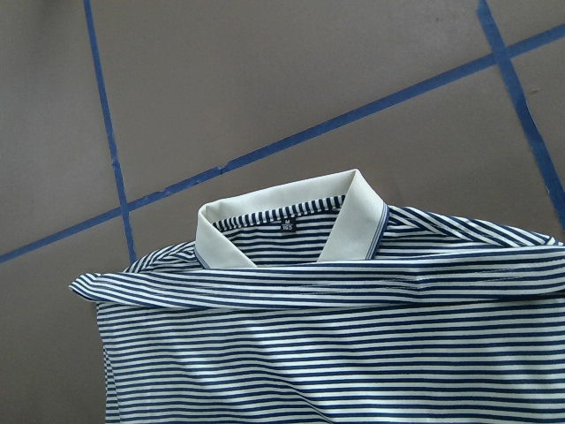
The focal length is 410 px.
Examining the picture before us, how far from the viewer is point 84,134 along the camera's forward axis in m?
0.486

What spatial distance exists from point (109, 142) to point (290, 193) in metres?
0.240

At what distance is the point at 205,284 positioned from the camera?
1.237ft

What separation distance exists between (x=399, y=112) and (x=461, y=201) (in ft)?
0.299

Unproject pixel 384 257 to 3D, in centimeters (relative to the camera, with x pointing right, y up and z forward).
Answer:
(8.3, -3.8, 33.5)

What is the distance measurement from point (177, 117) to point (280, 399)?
0.971 ft

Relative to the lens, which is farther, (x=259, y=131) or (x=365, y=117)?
(x=259, y=131)

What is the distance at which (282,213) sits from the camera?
1.202ft

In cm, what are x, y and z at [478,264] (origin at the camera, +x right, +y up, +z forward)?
(14.6, -4.0, 30.4)

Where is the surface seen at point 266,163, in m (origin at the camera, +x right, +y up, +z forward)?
(-0.017, 0.045, 0.391)

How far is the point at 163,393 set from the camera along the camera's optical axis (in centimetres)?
38.9

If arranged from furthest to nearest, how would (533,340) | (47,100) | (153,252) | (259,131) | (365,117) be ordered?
(47,100)
(153,252)
(259,131)
(365,117)
(533,340)

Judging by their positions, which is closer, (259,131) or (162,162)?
(259,131)

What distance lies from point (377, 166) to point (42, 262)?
406mm

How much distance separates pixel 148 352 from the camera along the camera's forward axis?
1.292 ft

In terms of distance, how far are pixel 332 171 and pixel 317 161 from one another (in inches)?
0.70

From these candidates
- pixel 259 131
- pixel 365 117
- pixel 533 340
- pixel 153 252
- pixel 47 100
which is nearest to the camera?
pixel 533 340

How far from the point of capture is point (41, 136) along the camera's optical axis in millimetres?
515

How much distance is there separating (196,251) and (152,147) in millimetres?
135

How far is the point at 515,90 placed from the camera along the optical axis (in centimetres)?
31.7

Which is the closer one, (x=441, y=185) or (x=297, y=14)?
(x=441, y=185)

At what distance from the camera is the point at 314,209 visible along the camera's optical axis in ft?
1.169

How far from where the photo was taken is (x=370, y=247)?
33.3 cm
